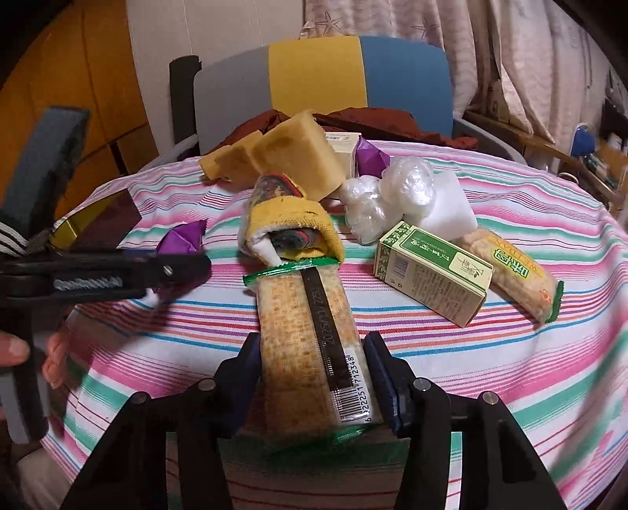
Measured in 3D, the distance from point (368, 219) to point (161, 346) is seven inches.
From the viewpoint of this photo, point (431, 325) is five inches away.
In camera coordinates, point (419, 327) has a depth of five inches.
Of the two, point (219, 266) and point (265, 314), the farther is point (219, 266).
